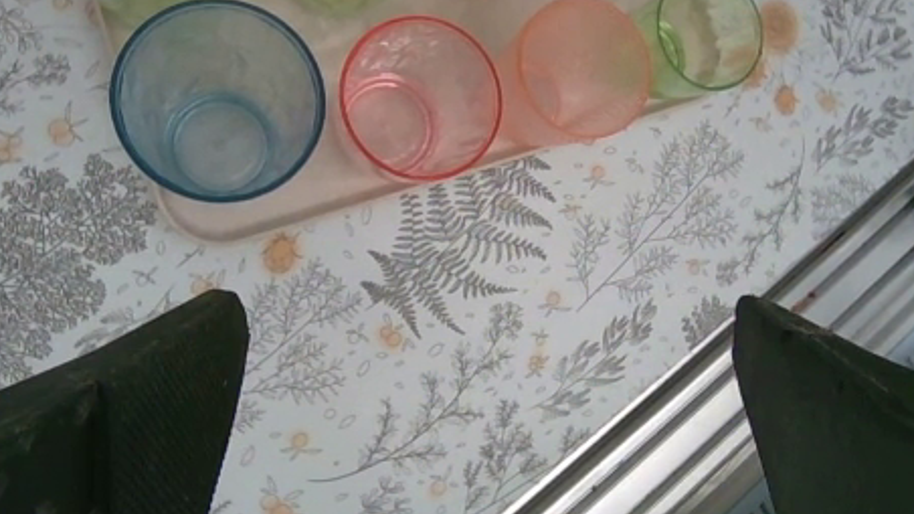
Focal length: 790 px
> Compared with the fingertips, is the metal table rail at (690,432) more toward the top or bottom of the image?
bottom
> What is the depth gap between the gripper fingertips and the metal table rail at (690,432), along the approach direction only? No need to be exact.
151 mm
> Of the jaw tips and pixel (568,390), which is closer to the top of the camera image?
the jaw tips
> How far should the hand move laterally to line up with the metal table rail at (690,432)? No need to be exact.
right: 140 mm
